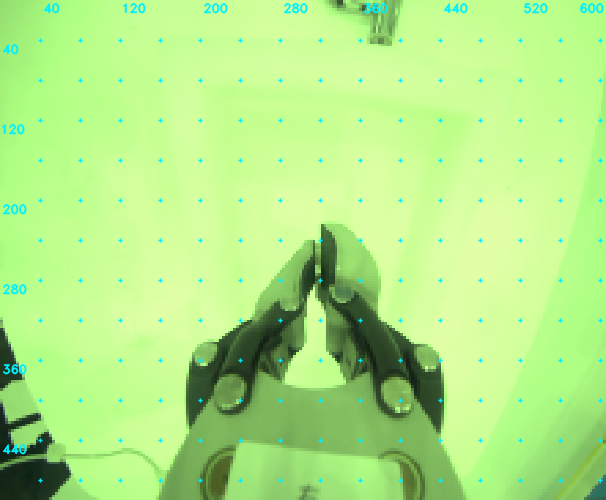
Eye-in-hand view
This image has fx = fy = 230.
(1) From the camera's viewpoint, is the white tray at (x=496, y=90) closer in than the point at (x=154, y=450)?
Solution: Yep
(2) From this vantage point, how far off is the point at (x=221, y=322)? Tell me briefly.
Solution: Approximately 21.7 centimetres.
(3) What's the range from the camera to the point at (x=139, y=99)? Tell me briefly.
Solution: Maybe 16.3 centimetres.
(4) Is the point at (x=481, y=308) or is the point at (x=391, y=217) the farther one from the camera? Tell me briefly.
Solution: The point at (x=481, y=308) is further.
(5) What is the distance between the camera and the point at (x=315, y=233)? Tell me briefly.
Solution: The camera is 20.3 centimetres from the point at (x=315, y=233).
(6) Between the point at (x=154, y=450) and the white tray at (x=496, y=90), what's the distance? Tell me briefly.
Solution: Approximately 53.2 centimetres.
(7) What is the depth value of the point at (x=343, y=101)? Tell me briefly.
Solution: It's about 17.7 centimetres away.
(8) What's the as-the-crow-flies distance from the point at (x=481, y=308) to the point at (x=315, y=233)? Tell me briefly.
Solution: approx 19.8 centimetres
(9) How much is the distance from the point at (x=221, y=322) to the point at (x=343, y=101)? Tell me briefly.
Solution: Close to 22.2 centimetres.
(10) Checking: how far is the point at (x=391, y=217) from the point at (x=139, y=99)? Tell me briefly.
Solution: 22.5 centimetres
